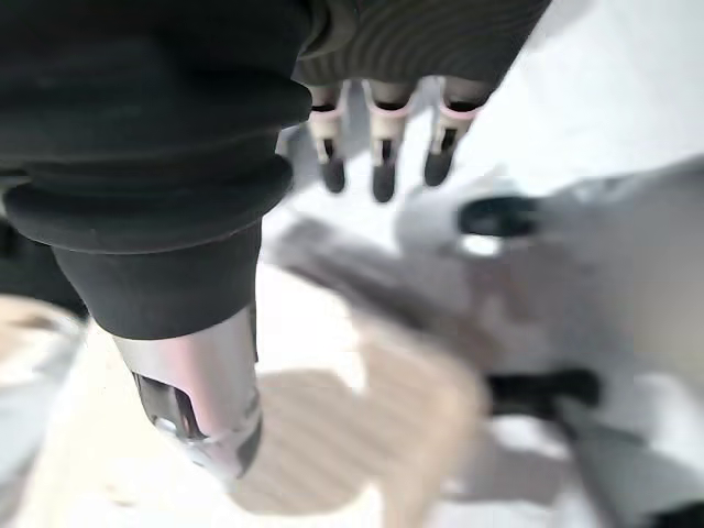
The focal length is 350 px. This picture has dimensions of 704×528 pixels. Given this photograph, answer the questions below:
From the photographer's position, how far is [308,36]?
62 millimetres

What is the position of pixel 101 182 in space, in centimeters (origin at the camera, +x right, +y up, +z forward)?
(-3.7, 1.6, 5.6)

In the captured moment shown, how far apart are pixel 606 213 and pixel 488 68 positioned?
1.681 feet

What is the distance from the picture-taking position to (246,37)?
52 millimetres

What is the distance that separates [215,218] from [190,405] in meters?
0.053

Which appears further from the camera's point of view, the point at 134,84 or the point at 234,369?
the point at 234,369

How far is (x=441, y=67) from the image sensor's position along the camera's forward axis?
0.095 meters

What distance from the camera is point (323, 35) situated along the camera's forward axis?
71mm

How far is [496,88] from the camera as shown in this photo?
0.111 m

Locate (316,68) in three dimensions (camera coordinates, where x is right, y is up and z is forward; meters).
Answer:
(-0.005, 0.058, 0.095)

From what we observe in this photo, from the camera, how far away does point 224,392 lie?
0.092m

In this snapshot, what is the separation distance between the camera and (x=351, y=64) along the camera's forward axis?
0.304 feet

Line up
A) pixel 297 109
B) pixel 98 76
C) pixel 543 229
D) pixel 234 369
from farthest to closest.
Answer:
pixel 543 229 > pixel 234 369 > pixel 297 109 > pixel 98 76

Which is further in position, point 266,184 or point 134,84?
point 266,184

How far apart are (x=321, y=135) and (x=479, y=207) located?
42.5 centimetres

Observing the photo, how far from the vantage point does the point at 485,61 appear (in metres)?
0.092

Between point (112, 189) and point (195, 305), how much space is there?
0.029 m

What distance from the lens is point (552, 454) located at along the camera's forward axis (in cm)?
48.6

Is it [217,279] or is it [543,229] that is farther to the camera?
[543,229]

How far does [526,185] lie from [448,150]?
0.428m

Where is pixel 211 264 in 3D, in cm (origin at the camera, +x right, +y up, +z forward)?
(-2.6, 0.3, 7.4)

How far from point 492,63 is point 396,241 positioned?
0.495 m

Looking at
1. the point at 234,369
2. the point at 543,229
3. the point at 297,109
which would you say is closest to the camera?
the point at 297,109
